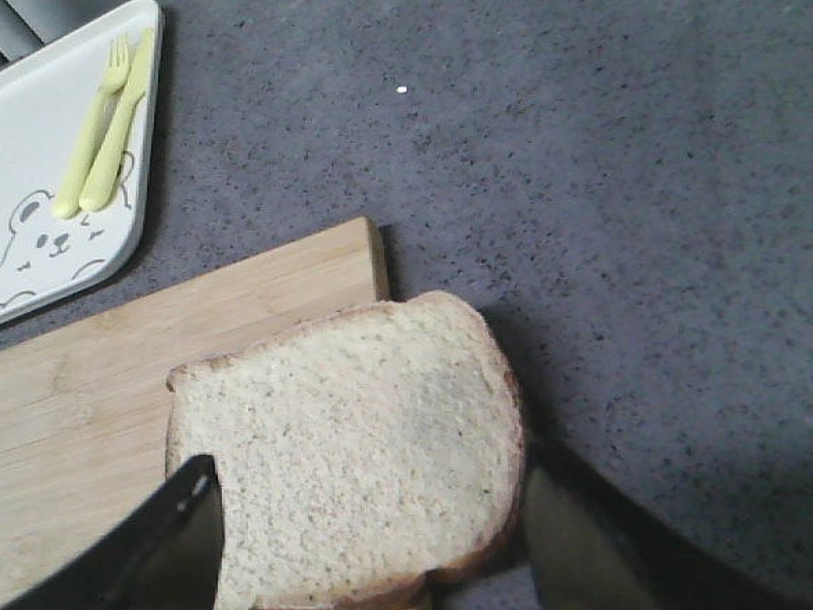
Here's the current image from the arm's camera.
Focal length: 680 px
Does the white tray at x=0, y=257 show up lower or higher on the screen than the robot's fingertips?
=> Higher
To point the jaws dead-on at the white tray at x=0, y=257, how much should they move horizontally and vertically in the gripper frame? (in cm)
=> Left by 24.3 centimeters; down by 5.4 centimeters
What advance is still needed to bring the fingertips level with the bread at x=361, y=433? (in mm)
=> 109 millimeters
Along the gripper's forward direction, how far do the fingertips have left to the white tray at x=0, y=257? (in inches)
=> 13.1 inches
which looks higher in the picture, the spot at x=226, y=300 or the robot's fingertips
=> The spot at x=226, y=300
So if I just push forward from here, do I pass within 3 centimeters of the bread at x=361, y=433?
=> No
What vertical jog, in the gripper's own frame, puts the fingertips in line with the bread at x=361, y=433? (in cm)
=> Down by 5.2 centimeters
